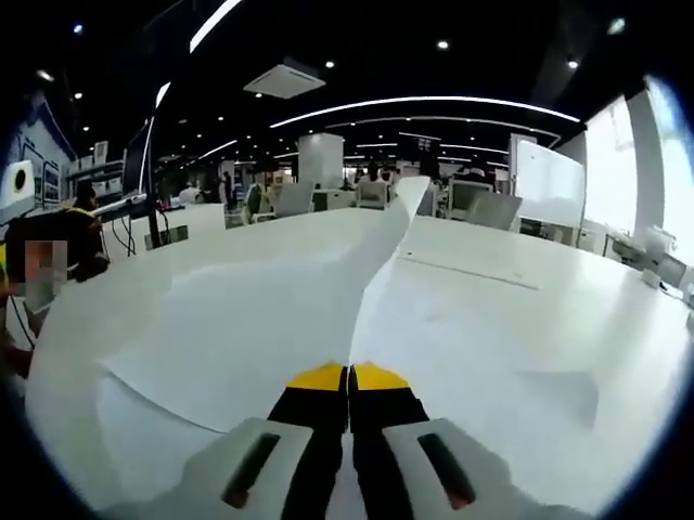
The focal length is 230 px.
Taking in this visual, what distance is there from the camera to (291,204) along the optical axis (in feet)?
8.106

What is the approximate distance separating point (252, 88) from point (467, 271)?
12.312ft

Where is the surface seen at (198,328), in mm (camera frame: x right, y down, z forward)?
(-138, 61, 173)

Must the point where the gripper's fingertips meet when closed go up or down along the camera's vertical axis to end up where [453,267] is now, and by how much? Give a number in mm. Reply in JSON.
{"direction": "up", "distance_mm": 49}

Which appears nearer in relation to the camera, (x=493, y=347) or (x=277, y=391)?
(x=277, y=391)

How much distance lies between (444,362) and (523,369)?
0.071 metres

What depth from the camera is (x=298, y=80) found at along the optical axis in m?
2.427

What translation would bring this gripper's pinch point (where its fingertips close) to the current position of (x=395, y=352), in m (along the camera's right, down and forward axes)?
(0.025, 0.012, 0.034)

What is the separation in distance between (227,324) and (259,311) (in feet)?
0.120

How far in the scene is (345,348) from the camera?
0.548ft

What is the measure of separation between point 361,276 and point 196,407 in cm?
24.5

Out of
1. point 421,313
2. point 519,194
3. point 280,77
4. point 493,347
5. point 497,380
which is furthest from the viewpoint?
point 280,77

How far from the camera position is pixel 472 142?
463.5 cm

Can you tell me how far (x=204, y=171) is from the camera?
4.600m

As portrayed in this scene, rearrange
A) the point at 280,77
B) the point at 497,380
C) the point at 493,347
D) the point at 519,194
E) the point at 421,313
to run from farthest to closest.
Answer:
the point at 280,77, the point at 519,194, the point at 421,313, the point at 493,347, the point at 497,380

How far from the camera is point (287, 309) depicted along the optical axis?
0.218m

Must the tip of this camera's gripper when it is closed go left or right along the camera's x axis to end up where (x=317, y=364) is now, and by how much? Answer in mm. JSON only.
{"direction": "left", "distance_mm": 33}

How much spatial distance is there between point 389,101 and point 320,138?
100.08 inches

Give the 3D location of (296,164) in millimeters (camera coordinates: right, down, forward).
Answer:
(-1353, -2641, 5565)

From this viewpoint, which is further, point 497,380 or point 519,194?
point 519,194

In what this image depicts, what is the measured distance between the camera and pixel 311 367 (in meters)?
0.145

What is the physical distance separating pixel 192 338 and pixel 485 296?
31.9 centimetres

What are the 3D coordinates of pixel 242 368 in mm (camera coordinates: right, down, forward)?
(-74, 75, 137)

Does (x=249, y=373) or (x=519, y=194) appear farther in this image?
(x=519, y=194)

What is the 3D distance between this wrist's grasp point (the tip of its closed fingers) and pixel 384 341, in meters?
0.051

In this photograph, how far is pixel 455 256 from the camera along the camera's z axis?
0.399 m

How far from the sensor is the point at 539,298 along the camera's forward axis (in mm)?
229
